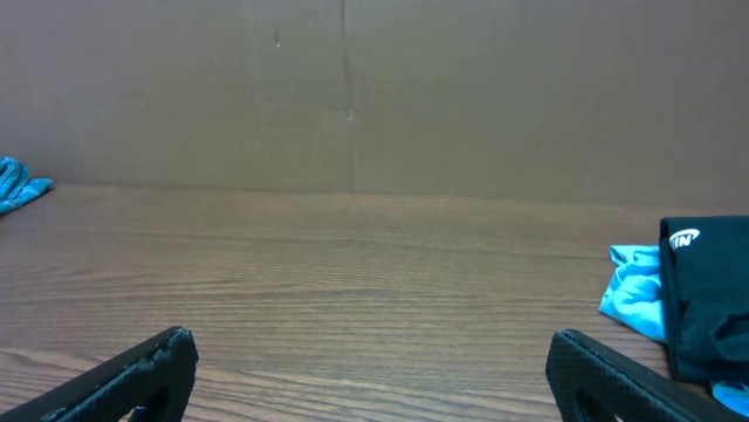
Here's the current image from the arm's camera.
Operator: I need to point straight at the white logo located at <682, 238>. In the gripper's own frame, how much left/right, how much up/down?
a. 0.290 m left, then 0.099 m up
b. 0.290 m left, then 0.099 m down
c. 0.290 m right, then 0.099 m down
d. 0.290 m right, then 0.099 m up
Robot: c.
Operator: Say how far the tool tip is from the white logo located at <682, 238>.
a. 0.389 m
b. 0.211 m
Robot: a.
